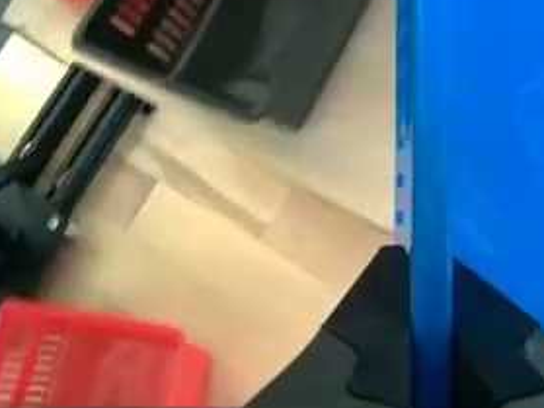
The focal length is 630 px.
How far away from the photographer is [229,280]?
17.96 inches

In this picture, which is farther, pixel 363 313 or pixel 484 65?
pixel 484 65

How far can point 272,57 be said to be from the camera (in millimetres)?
308

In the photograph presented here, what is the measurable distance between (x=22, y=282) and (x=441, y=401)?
1.576 ft

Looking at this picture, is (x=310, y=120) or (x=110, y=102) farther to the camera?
(x=110, y=102)

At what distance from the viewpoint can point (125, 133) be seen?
0.53 metres

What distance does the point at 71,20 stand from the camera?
0.38m

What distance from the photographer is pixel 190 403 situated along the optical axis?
0.41 meters

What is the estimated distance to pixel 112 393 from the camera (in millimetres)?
471

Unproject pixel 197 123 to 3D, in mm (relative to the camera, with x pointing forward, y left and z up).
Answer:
(507, 57, 64)

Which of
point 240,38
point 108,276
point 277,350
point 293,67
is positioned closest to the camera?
point 293,67

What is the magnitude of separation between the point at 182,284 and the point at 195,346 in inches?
2.65

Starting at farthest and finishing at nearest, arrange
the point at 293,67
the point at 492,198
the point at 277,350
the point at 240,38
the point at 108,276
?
1. the point at 108,276
2. the point at 277,350
3. the point at 240,38
4. the point at 293,67
5. the point at 492,198

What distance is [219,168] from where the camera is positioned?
1.596 feet

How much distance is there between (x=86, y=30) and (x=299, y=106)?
10.4 centimetres

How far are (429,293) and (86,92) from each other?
1.697ft

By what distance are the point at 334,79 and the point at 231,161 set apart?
0.20 meters

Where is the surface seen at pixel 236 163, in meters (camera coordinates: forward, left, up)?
(0.481, 0.025, 0.032)

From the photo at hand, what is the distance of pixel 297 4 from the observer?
0.31 m

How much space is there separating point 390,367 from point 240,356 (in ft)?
1.26

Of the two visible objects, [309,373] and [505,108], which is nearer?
[309,373]

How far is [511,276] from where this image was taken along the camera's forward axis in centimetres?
16.6

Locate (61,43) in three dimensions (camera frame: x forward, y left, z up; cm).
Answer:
(38.2, 12.3, 9.5)
